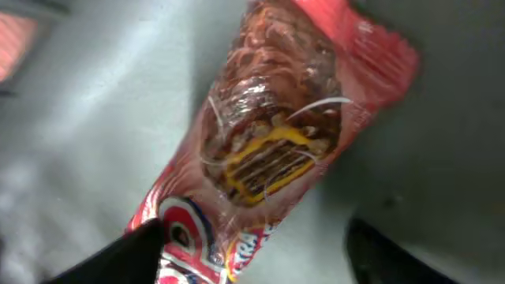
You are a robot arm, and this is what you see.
### What 3D move, in the hand's own frame, puts the fingertips on the red snack packet at (268, 150), in millimetres?
right: 5 mm / up: 40 mm / back: 9 mm

